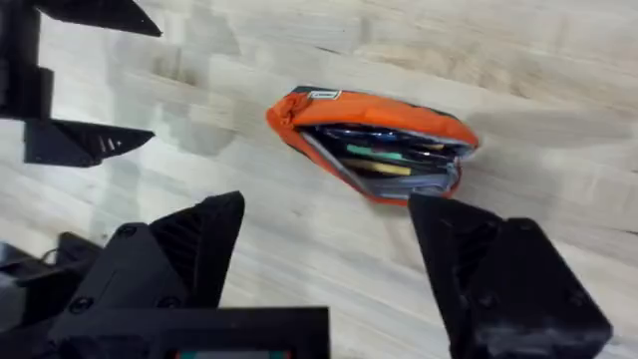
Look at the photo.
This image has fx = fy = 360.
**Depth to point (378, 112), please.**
about 351 mm

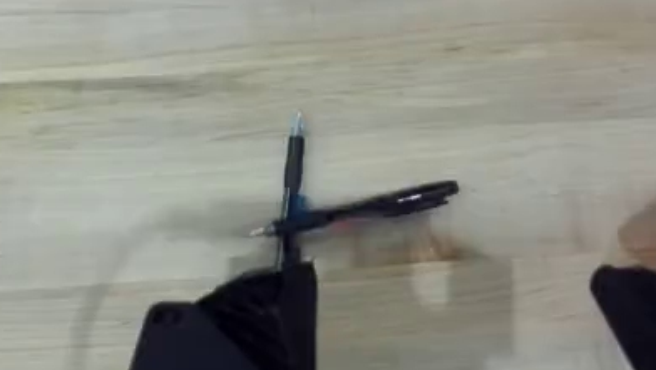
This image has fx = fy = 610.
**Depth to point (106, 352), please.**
about 387 mm

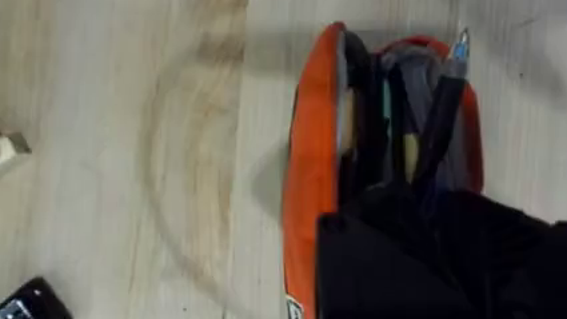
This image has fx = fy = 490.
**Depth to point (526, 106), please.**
about 303 mm

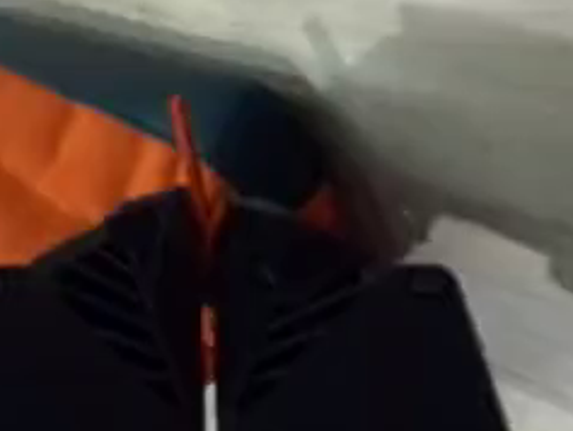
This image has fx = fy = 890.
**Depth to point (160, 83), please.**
about 235 mm

